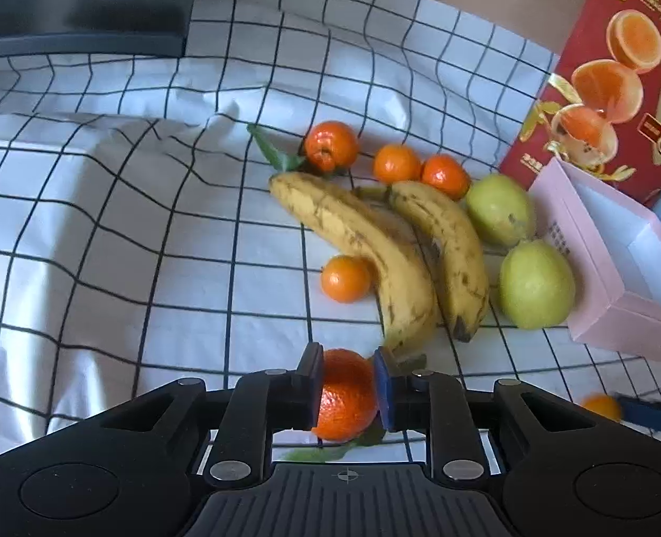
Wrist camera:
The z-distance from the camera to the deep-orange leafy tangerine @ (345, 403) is 14.4 cm.
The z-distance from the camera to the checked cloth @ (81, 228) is 19.7 cm.
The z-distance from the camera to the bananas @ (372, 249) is 25.0 cm.
